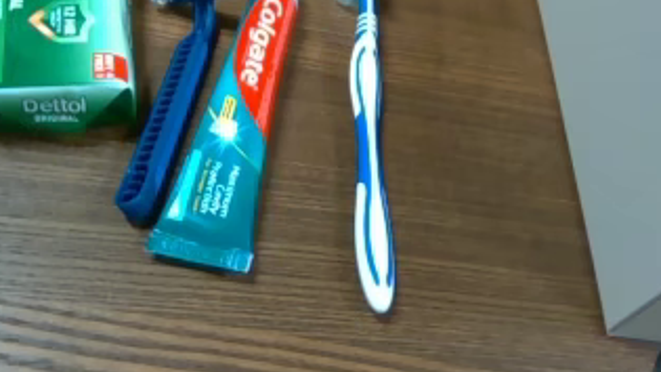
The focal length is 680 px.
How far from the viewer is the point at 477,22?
0.33m

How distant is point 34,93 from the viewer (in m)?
0.23

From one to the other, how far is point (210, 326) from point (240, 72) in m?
0.09

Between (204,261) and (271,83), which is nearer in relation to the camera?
(204,261)

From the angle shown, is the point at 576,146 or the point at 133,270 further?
the point at 576,146

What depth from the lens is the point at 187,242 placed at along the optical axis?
22.7cm

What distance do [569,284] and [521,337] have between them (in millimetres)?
32

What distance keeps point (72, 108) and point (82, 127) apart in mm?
11

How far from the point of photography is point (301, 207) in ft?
0.83

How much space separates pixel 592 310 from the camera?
25.5 cm

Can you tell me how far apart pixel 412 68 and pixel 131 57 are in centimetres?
12.4

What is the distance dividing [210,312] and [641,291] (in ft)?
0.47

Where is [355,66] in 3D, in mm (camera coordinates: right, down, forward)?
(10, -49, 275)

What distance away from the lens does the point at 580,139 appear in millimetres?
288

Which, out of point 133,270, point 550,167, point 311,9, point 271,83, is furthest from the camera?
point 311,9

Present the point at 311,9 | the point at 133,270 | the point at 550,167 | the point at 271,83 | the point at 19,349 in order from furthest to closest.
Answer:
the point at 311,9 → the point at 550,167 → the point at 271,83 → the point at 133,270 → the point at 19,349

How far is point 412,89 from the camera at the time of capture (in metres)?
0.30

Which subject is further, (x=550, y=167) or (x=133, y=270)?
(x=550, y=167)

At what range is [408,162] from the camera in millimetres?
274

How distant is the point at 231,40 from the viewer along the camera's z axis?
0.943 ft

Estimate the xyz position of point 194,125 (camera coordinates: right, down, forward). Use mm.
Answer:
(-52, -23, 260)

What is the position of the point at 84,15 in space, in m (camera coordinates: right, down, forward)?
(-0.090, -0.062, 0.244)
